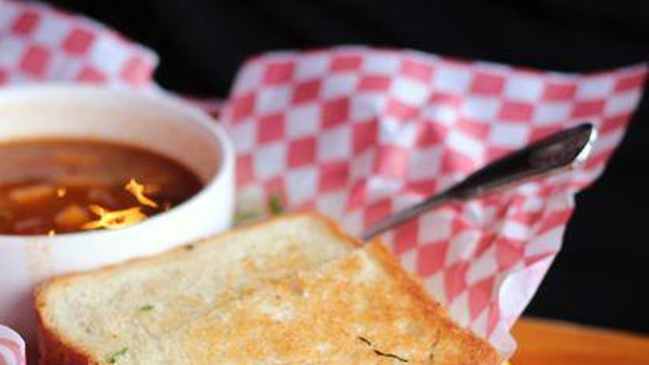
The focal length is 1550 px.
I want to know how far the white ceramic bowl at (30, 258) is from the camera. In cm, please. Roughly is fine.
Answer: approx. 45 cm
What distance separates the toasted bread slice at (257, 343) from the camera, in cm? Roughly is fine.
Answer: approx. 42 cm
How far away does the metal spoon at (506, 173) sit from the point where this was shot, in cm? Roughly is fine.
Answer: approx. 47 cm
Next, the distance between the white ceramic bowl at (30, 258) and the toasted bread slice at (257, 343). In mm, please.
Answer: approx. 73 mm
